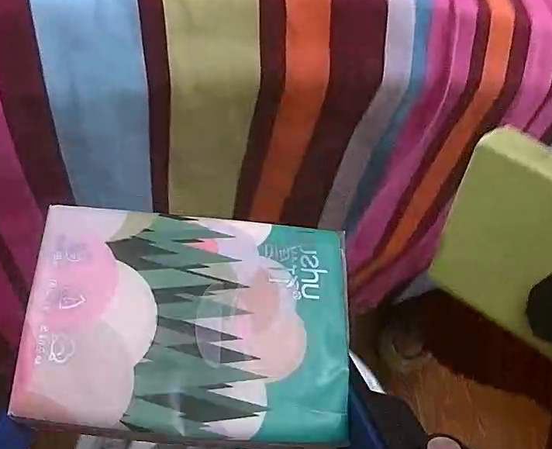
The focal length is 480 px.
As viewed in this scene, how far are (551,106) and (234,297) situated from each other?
8.55 inches

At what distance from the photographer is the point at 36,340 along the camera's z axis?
84mm

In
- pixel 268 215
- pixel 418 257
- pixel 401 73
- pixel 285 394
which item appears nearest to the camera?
pixel 285 394

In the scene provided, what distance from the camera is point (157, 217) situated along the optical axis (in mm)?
103

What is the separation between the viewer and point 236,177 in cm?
19.3

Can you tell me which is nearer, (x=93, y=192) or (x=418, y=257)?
(x=93, y=192)

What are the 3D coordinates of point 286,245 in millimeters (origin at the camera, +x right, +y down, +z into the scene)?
(2, 5, 107)

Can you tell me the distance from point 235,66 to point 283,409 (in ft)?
0.344

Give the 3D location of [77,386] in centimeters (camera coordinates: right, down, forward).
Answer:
(-3.7, 3.1, 8.1)

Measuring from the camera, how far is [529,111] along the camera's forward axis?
0.218 m

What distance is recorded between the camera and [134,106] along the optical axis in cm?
14.3

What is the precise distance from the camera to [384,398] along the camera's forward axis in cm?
9.3

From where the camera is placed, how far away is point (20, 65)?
4.66 inches

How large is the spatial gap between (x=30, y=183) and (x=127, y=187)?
0.037m

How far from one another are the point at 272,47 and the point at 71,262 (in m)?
0.094

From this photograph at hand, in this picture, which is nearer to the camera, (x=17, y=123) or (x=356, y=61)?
(x=17, y=123)

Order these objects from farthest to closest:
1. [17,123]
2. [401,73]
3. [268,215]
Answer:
[268,215], [401,73], [17,123]

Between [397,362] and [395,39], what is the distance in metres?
0.517

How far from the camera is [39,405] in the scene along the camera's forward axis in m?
0.078

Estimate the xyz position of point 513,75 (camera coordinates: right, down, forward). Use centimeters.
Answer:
(11.2, -6.7, 19.4)

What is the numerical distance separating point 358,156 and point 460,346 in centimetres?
33.6

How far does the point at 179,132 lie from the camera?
0.160 metres

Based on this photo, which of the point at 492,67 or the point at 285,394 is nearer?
the point at 285,394
